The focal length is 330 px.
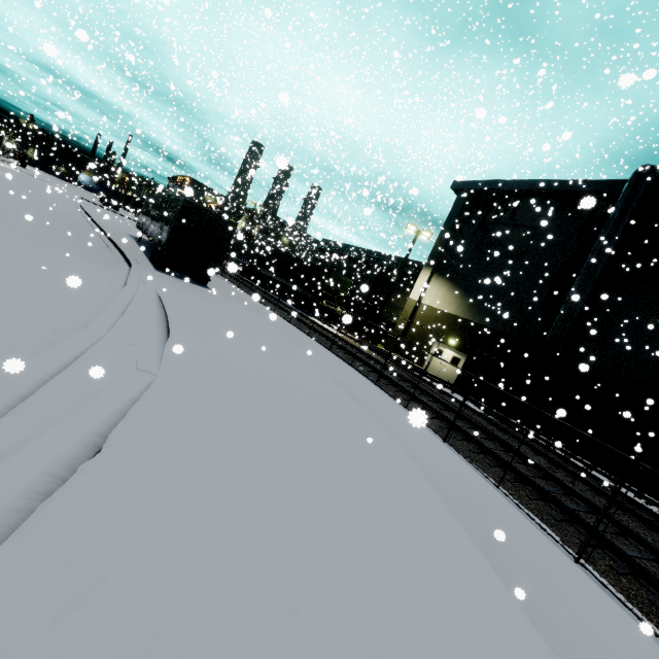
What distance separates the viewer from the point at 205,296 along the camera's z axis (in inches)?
580

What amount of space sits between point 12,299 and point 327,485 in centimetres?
701

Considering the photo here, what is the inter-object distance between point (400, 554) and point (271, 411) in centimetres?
307

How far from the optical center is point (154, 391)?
15.8 ft

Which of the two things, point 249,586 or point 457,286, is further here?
point 457,286

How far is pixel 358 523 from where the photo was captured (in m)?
3.96

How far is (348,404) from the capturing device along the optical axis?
8406 millimetres

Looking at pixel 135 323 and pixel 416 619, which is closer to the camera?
pixel 416 619

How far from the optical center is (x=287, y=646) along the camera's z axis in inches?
91.0

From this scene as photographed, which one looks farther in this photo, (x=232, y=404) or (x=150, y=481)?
(x=232, y=404)

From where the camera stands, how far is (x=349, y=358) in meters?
15.5

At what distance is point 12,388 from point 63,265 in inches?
352

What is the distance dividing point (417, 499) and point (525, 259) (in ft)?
76.8

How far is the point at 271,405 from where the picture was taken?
6207 mm

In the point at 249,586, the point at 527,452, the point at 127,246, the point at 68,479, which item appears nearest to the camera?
the point at 249,586

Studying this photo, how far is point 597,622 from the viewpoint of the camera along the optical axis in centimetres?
446

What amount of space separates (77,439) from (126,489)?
0.78 m

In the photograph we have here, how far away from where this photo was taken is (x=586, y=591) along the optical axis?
508 centimetres

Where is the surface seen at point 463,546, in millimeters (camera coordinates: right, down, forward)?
(1816, 2929, 4453)

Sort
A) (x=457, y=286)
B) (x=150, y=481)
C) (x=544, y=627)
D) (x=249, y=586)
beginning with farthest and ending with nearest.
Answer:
1. (x=457, y=286)
2. (x=544, y=627)
3. (x=150, y=481)
4. (x=249, y=586)

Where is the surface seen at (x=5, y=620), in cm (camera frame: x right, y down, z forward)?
(-178, 160, 181)

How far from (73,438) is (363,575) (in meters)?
3.14

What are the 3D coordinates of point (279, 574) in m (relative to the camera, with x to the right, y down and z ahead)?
(-0.43, 2.10, 2.83)
